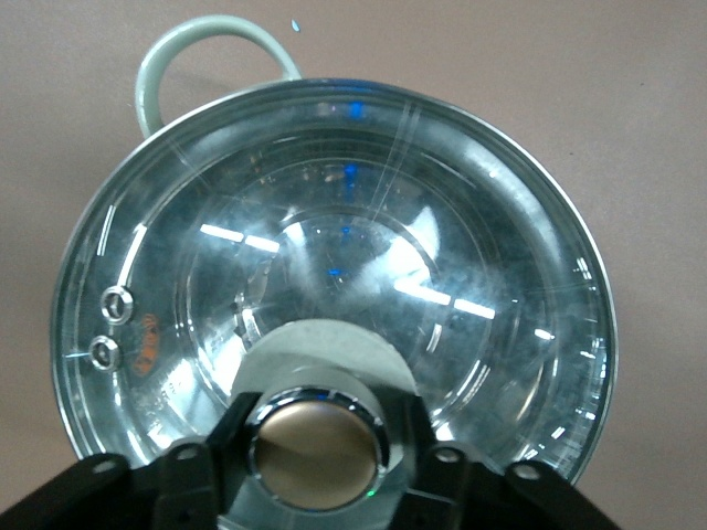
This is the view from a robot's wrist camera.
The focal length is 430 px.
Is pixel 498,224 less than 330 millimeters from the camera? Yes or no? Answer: Yes.
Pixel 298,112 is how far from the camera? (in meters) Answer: 0.165 meters.
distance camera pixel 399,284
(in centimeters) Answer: 21.3 centimeters.
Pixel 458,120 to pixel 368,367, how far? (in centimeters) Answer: 9.6 centimeters.
